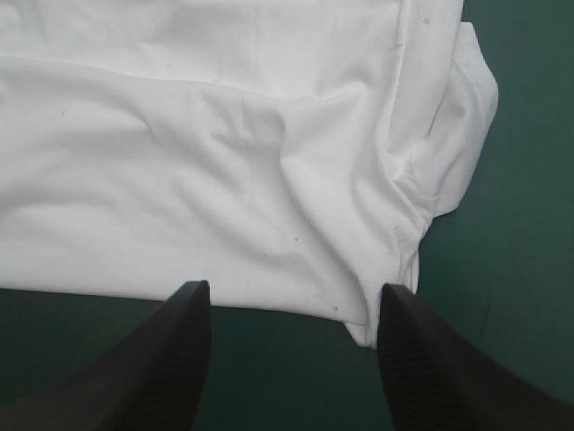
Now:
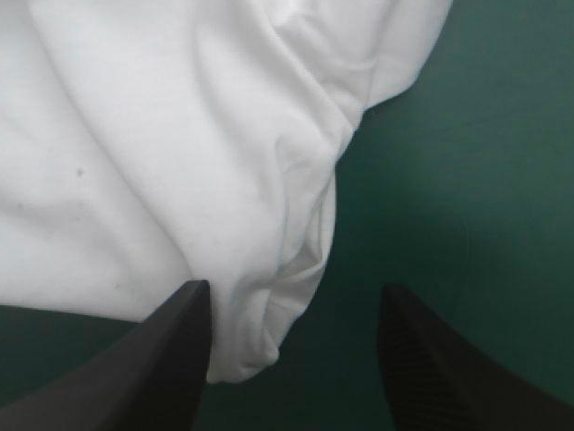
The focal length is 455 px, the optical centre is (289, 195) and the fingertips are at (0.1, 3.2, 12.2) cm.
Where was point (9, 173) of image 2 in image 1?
[261, 240]
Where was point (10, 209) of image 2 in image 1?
[259, 257]
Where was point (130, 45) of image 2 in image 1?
[324, 185]
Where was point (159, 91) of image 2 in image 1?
[336, 204]
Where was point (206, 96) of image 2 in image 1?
[358, 207]
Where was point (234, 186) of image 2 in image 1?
[376, 247]
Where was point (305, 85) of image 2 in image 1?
[404, 204]
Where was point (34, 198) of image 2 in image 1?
[272, 251]
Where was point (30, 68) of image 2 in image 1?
[271, 193]
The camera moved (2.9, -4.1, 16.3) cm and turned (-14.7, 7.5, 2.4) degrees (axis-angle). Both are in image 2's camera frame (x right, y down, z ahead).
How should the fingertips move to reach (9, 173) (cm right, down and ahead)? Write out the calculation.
Match in image 1: (261, 240)
Lens distortion: small
With the camera's turn undone = (261, 240) rotated by (14.7, -7.5, -2.4) degrees = (199, 125)
Disparity in x = 199 - 9 = 190 px
Pixels from centre = 199 - 289 = -90 px
Depth = (focal length * move right - pixels from centre * move ahead) / disparity = (455 * 2.9 - (-90) * 16.3) / 190 = (1319.5 - (-1467)) / 190 = 2786.5 / 190 = 14.7 cm
Right of the camera = (x - centre x) * depth / focal length = (9 - 289) * 14.7 / 455 = -9.0 cm
Down from the camera = (y - centre y) * depth / focal length = (173 - 195) * 14.7 / 455 = -0.7 cm
Offset = (right, down, depth) - fingertips = (-9.0, -0.7, 14.7) - (0.1, 3.2, 12.2) = (-9.1, -3.9, 2.5) cm
Would closing now pinch that exact spot? no
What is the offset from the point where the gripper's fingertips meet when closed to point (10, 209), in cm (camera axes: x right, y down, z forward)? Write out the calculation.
Match in image 1: (259, 257)
Lens distortion: small
With the camera's turn undone = (259, 257) rotated by (14.7, -7.5, -2.4) degrees = (198, 142)
Disparity in x = 198 - 10 = 188 px
Pixels from centre = 198 - 289 = -91 px
Depth = (focal length * move right - pixels from centre * move ahead) / disparity = (455 * 2.9 - (-91) * 16.3) / 188 = (1319.5 - (-1483.3)) / 188 = 2802.8 / 188 = 14.9 cm
Right of the camera = (x - centre x) * depth / focal length = (10 - 289) * 14.9 / 455 = -9.1 cm
Down from the camera = (y - centre y) * depth / focal length = (209 - 195) * 14.9 / 455 = 0.5 cm
Offset = (right, down, depth) - fingertips = (-9.1, 0.5, 14.9) - (0.1, 3.2, 12.2) = (-9.2, -2.7, 2.7) cm
Would closing now pinch that exact spot? no
